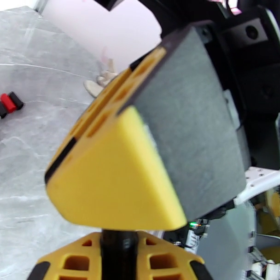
Point (219, 217) to the thin black-barrelled marker pen at pixel (118, 248), how far? Roughly is fine.
=> roughly 330mm
Which is nearest the camera out of the thin black-barrelled marker pen at pixel (118, 248) and point (100, 12)?
=> the thin black-barrelled marker pen at pixel (118, 248)
Point (219, 217) — depth? Roughly is fine.
=> roughly 332mm
dist point (100, 12) to point (11, 171)? Roughly is fine.
=> roughly 534mm
Tell me how far into the scene point (25, 209) sits, measured from the camera. Roughly is fine.
=> roughly 227mm
From the camera's point of view, how much farther is point (11, 171) than point (154, 267)? Roughly is fine.
=> roughly 171mm
